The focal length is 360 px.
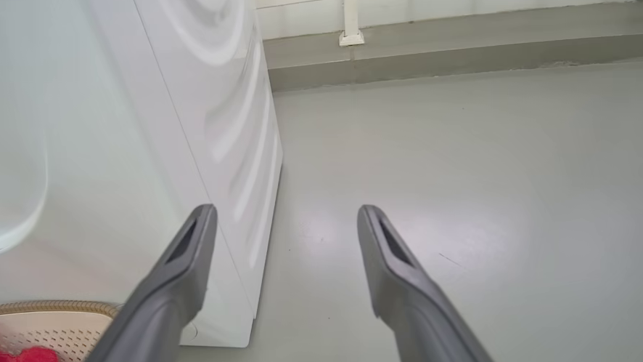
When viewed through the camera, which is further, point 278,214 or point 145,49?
point 278,214

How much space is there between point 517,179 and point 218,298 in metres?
0.554

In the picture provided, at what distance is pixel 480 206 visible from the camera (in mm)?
630

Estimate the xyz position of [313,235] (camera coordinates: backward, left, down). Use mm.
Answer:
(-613, 16, 91)

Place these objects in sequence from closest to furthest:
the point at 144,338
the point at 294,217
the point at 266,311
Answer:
the point at 144,338 → the point at 266,311 → the point at 294,217

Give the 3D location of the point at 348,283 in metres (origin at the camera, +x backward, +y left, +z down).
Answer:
(-0.537, -0.037, 0.149)

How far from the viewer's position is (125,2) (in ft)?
0.662

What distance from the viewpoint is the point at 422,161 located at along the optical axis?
0.730 metres

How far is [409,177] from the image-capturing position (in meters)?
0.697

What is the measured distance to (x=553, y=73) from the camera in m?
0.923

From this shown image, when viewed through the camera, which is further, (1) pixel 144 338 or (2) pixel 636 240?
(2) pixel 636 240

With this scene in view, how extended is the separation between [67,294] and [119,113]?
28.6 centimetres

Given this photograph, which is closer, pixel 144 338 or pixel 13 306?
pixel 144 338

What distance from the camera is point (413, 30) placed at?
3.491ft

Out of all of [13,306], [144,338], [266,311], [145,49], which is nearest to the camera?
[144,338]

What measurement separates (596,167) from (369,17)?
720mm

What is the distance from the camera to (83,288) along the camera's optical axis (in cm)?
36.4

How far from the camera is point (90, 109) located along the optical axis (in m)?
0.211

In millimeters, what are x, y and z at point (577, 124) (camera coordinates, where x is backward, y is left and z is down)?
(-767, -509, -114)

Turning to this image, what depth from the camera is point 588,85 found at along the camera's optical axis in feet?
2.846

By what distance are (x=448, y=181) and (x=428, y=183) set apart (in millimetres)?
36

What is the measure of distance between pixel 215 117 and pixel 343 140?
18.77 inches

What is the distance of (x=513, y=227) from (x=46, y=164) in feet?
2.021
